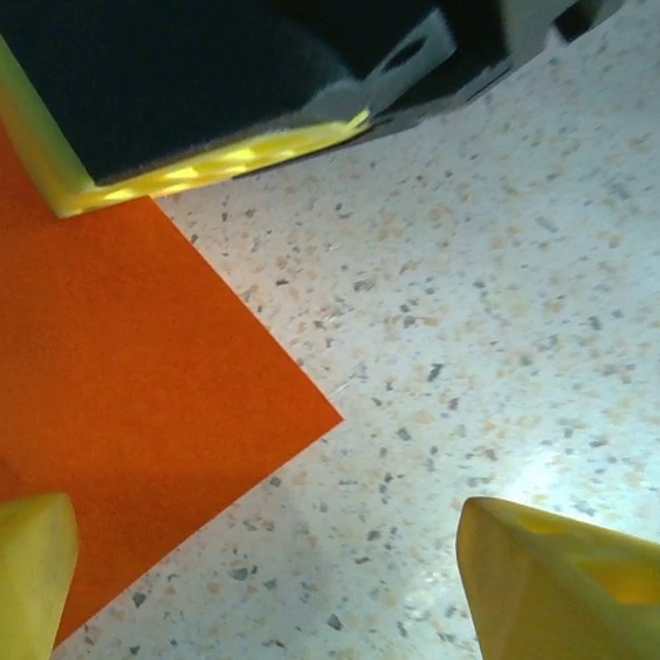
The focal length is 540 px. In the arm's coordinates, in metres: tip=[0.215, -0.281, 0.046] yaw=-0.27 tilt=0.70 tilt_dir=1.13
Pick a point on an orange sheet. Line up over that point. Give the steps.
Orange sheet: pixel (13, 351)
Going straight down, the gripper lands at: (246, 505)
Offset right in the image ≈ -0.053 m
Offset up in the image ≈ 0.034 m
Image right, in the arm's axes = (cos(yaw), sin(yaw)) = (cos(-0.27), sin(-0.27)) = (0.964, -0.267)
Image up, in the arm's axes = (-sin(yaw), cos(yaw)) = (0.267, 0.964)
Move = offset right × image right + offset up × image up = -0.053 × (0.964, -0.267) + 0.034 × (0.267, 0.964) = (-0.042, 0.047) m
New position = tip + move = (0.215, -0.281) + (-0.042, 0.047) = (0.173, -0.234) m
Length of the move = √((-0.042)² + 0.047²) = 0.063 m
Lined up before the move (within 0.02 m)? 0.063 ≥ 0.02, so no
